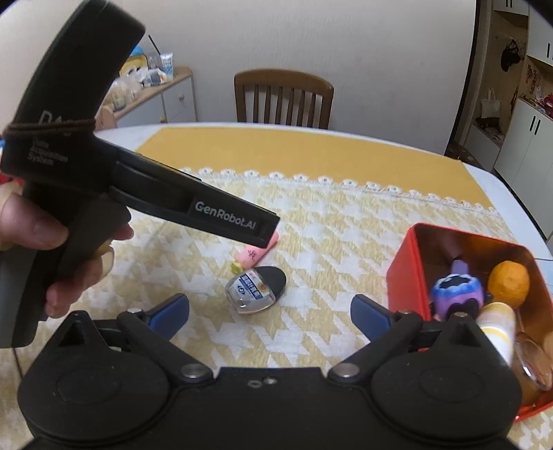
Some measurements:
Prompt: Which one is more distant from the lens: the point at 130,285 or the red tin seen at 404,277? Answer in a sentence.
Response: Of the point at 130,285 and the red tin seen at 404,277, the one with the larger depth is the point at 130,285.

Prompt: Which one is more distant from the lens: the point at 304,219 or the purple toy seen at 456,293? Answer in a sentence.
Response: Of the point at 304,219 and the purple toy seen at 456,293, the one with the larger depth is the point at 304,219.

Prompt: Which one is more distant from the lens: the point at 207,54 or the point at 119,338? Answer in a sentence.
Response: Of the point at 207,54 and the point at 119,338, the one with the larger depth is the point at 207,54.

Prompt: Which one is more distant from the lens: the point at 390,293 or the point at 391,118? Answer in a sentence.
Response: Of the point at 390,293 and the point at 391,118, the one with the larger depth is the point at 391,118.

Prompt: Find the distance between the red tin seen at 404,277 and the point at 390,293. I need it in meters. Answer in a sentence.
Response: A straight line from the red tin seen at 404,277 to the point at 390,293 would be 0.034 meters long.

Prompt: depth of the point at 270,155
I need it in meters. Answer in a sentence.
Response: The camera sees the point at 270,155 at a depth of 0.405 meters.

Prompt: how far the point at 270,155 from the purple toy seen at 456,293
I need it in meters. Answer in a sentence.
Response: The distance separating the point at 270,155 and the purple toy seen at 456,293 is roughly 0.335 meters.

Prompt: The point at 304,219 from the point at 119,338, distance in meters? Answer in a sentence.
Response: The straight-line distance between the point at 304,219 and the point at 119,338 is 0.249 meters.

